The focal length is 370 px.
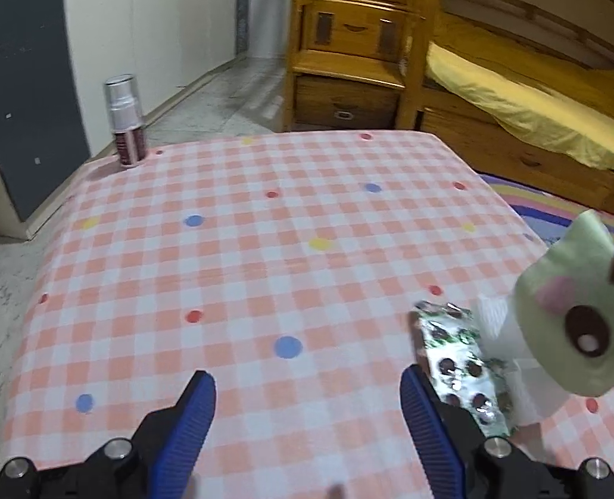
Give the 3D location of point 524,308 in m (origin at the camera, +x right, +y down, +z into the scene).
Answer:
(0.114, 0.028, 0.166)

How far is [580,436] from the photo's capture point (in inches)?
6.23

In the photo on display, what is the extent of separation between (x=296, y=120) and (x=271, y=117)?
14.0 centimetres

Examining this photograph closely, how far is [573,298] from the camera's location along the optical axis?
14.1 cm

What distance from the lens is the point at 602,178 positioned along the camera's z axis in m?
1.182

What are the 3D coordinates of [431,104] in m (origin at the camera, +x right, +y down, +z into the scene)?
(0.449, -0.538, 1.215)

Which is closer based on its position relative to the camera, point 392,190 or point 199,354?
point 199,354

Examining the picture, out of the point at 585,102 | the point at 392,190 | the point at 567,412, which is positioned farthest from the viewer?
the point at 585,102

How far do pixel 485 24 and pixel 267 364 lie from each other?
109.98 inches

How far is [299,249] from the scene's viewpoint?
0.875 feet

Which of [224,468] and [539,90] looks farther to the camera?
[539,90]

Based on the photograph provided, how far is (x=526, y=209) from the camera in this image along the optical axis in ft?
3.851

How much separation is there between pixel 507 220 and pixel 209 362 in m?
0.300

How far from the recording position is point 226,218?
0.290 metres

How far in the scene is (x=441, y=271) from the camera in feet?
0.852

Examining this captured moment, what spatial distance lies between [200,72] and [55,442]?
2.060 m

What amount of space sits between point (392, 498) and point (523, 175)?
1485 millimetres

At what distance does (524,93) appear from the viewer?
1.144 meters

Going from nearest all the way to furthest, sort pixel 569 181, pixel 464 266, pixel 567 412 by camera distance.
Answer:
pixel 567 412 → pixel 464 266 → pixel 569 181

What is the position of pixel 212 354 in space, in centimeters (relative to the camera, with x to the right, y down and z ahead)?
(-5.3, 5.8, 19.6)

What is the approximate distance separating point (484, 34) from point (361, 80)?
1.374 metres

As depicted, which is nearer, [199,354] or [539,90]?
[199,354]

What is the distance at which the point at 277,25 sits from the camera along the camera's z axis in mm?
2341
